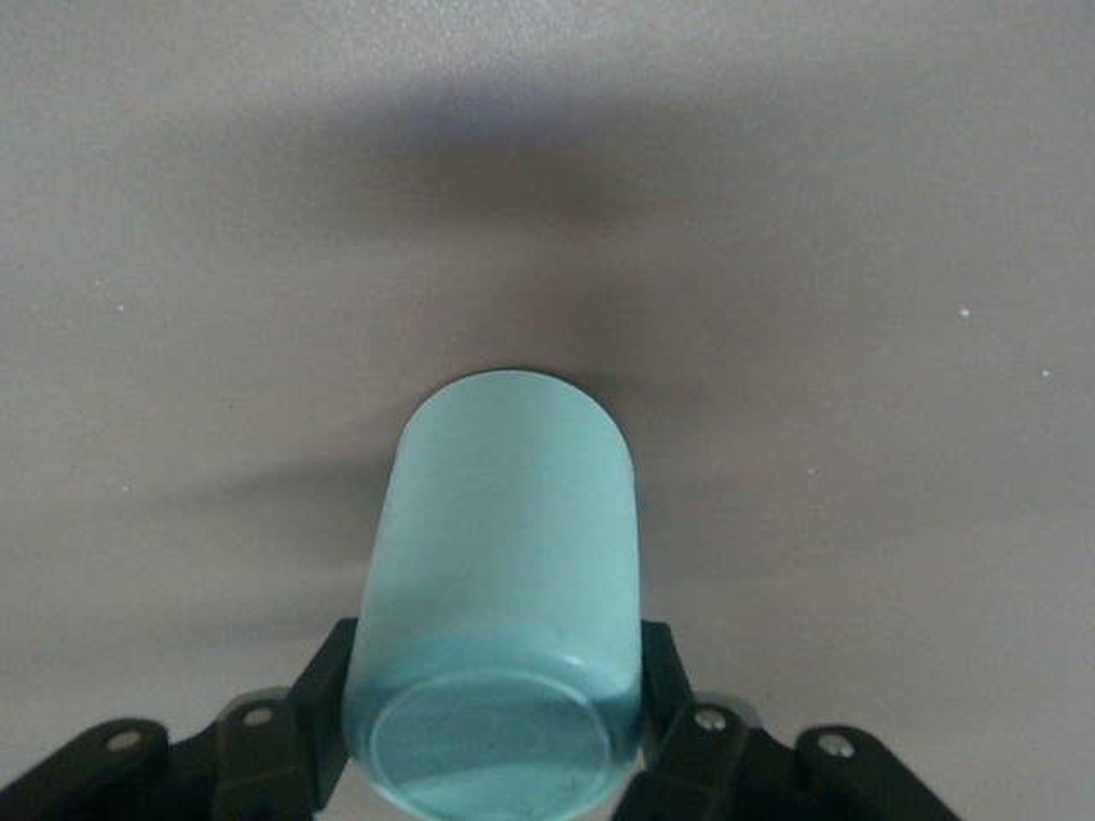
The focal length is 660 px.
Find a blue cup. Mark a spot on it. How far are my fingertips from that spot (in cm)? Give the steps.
Where the fingertips would meet: pixel (508, 654), depth ≈ 16.4 cm
Blue cup: pixel (491, 700), depth ≈ 11.5 cm
Ahead = object depth − fingertip depth = 11.5 − 16.4 = -4.9 cm
Right of the fingertips ≈ 0.0 cm
Down from the fingertips ≈ -1.0 cm
Total distance = √(ahead² + right² + down²) = √((-4.9)² + 0.0² + (-1.0)²) = 5.0 cm
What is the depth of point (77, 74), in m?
0.14
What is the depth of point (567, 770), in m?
0.12
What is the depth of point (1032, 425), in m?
0.18
